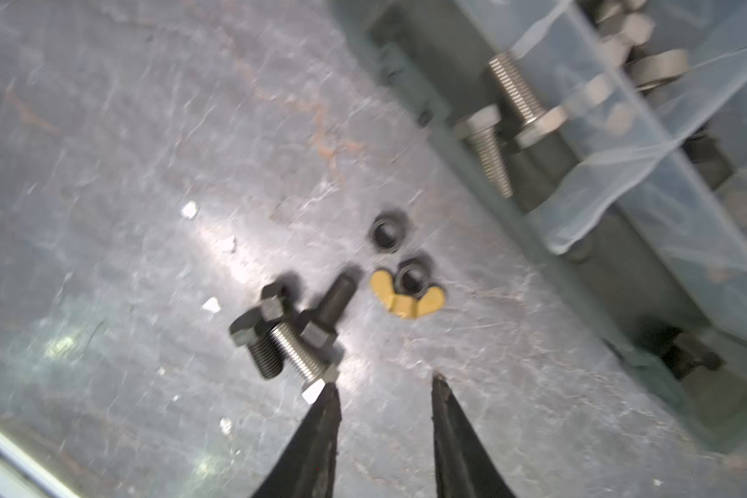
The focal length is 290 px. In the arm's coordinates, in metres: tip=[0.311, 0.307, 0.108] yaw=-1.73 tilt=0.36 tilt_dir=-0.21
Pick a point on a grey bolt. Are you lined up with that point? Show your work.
Grey bolt: at (250, 329)
Spot straight below the gripper: (384, 309)
Error right in the image ≈ -0.081 m
Error up in the image ≈ -0.008 m
Image right, in the arm's axes = (cos(yaw), sin(yaw)) = (cos(-1.73), sin(-1.73)) = (-0.159, -0.987)
Image up, in the arm's axes = (-sin(yaw), cos(yaw)) = (0.987, -0.159)
Move = error right × image right + error up × image up = -0.081 × (-0.159, -0.987) + (-0.008) × (0.987, -0.159) = (0.005, 0.081) m
New position = tip + move = (0.311, 0.307) + (0.005, 0.081) = (0.316, 0.388) m
Distance to move = √(0.005² + 0.081²) = 0.081 m
Lined up (within 0.02 m)? 0.081 ≥ 0.02, so no
